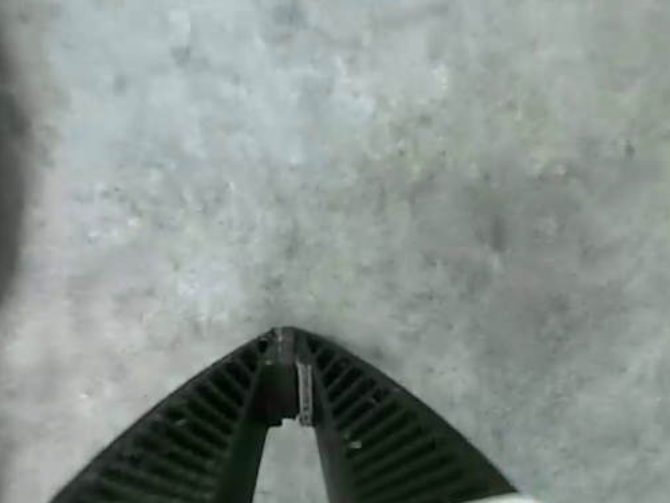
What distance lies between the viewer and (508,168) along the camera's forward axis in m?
0.108

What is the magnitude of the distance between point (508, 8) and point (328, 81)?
0.100 feet

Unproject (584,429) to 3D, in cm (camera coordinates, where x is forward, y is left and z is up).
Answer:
(13.1, -5.3, -3.8)

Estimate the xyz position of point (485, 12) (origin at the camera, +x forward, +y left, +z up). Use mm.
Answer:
(97, -24, 38)

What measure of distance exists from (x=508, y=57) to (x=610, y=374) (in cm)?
6.8

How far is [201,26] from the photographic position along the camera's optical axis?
0.097 meters

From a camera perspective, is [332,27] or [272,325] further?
[272,325]

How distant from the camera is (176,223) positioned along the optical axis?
0.110 meters

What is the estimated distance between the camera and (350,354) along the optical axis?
110 mm

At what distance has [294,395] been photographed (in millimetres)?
111

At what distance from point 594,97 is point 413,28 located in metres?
0.033

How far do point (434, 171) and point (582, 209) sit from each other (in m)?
0.028

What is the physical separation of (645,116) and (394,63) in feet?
0.144

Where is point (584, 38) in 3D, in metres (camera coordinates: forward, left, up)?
(0.099, -0.040, 0.035)

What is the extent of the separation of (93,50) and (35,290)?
46mm

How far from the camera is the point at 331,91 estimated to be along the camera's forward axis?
101mm

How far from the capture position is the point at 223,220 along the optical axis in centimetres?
11.0

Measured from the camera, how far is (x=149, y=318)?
0.385 ft

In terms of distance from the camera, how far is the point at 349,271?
11.5cm

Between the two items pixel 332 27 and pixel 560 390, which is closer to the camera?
pixel 332 27

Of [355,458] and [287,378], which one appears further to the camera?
[287,378]
